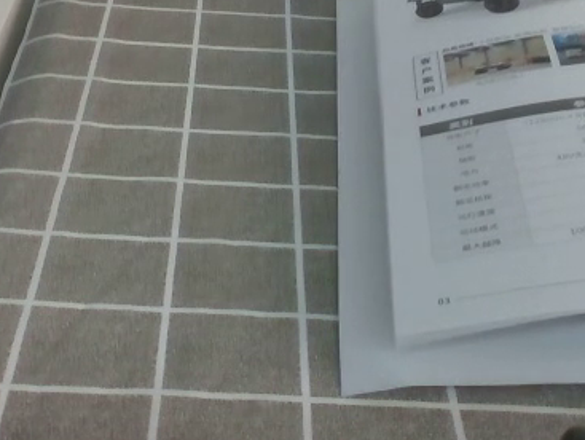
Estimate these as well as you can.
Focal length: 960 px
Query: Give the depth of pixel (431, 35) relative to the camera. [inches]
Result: 17.7 inches
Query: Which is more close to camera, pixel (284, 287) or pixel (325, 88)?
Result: Pixel (284, 287)
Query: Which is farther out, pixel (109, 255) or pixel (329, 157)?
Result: Pixel (329, 157)
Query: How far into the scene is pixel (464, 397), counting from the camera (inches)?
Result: 12.7 inches
